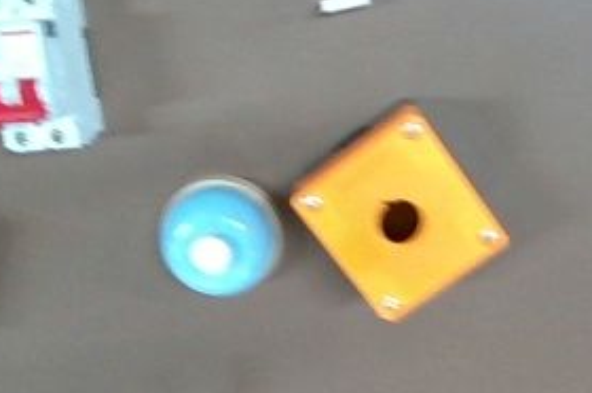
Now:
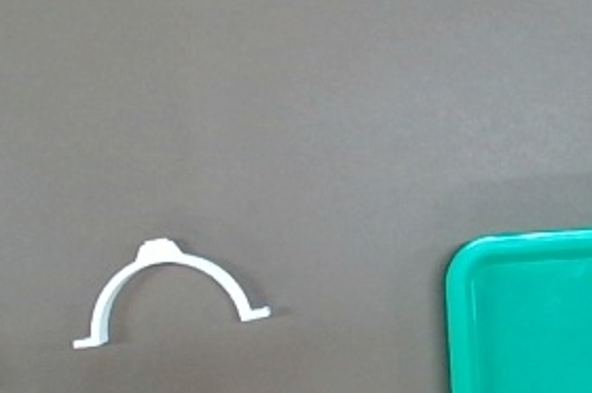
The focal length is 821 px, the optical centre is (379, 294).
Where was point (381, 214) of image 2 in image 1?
out of view
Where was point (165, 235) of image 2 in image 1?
out of view
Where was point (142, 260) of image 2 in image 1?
out of view
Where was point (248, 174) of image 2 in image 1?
out of view
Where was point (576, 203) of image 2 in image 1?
out of view
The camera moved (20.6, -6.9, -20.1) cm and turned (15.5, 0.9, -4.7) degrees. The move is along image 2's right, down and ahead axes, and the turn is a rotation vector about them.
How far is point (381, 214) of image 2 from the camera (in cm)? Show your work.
Same point in image 1: out of view, so can't triangulate
Estimated depth: about 63.0 cm
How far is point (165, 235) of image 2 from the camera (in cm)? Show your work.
Same point in image 1: out of view, so can't triangulate
Estimated depth: about 63.0 cm
